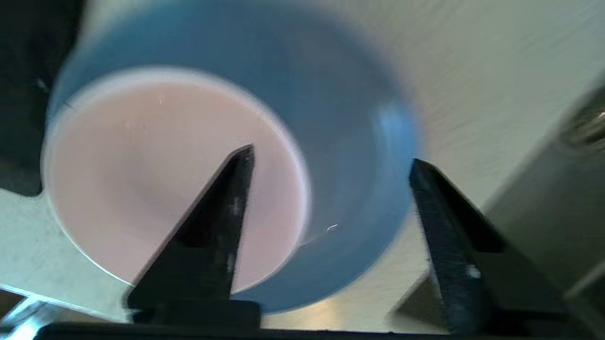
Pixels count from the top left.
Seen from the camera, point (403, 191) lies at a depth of 21.6cm.
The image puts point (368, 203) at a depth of 22.0cm.
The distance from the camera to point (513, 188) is 23.5cm.
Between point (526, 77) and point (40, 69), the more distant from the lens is point (526, 77).
